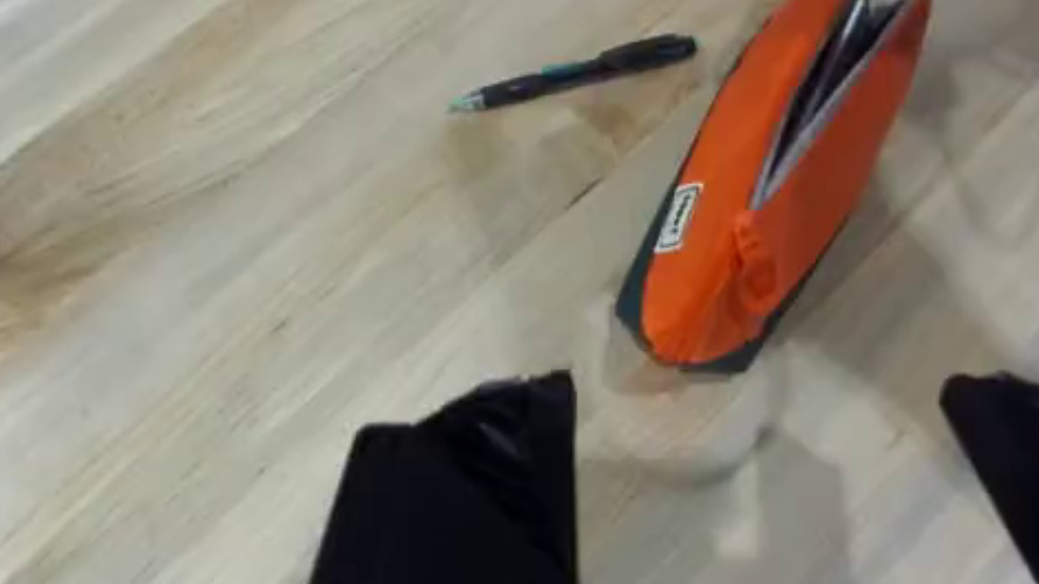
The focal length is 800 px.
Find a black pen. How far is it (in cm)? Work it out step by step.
Pixel: (662, 49)
Edge pixels: (454, 102), (695, 42)
Size in pixels = sqrt((695 - 454)**2 + (102 - 42)**2) = 248 px
True size ~ 14.3 cm
Depth = focal length * true size / size in pixels = 800 * 14.3 / 248 = 46.1 cm
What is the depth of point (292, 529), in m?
0.391
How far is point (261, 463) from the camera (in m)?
0.398
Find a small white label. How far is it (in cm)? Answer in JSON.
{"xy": [686, 193], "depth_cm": 39.7}
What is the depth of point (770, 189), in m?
0.345
